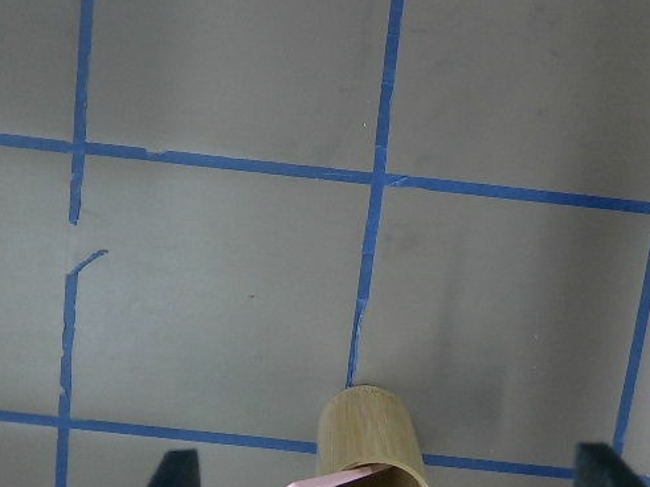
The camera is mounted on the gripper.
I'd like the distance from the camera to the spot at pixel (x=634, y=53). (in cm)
48.1
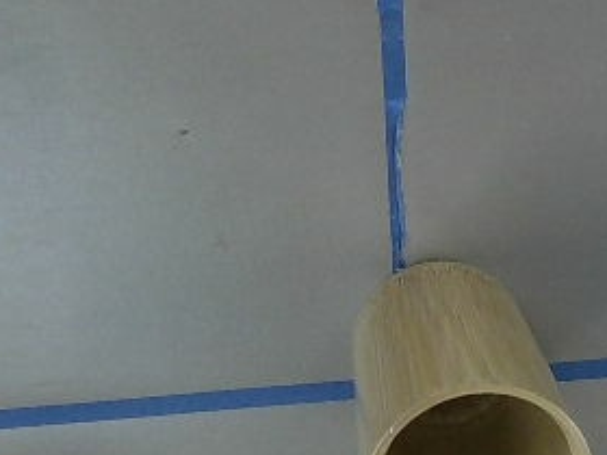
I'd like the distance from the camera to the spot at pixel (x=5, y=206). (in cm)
45.8
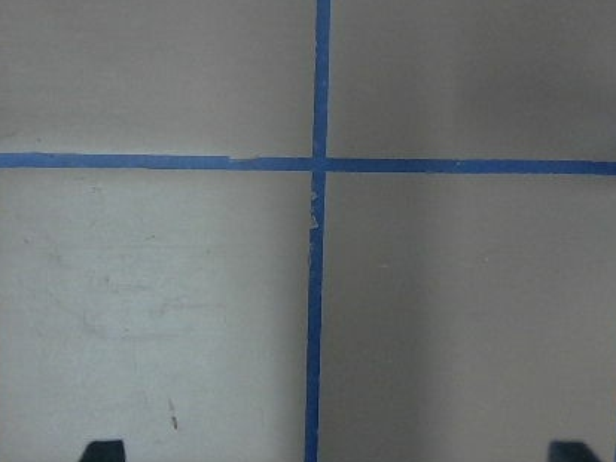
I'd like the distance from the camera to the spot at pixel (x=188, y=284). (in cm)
50.1
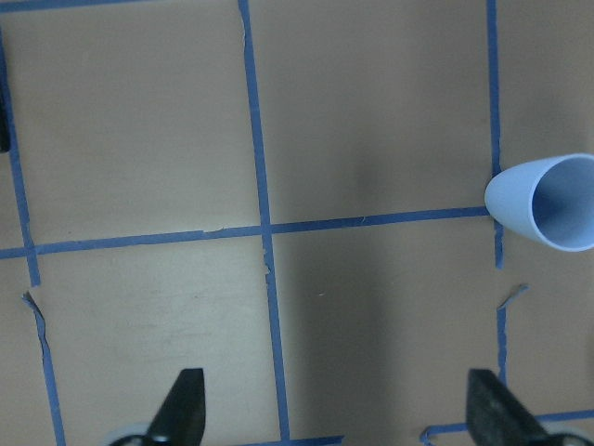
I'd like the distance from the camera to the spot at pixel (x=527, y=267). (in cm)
45.3
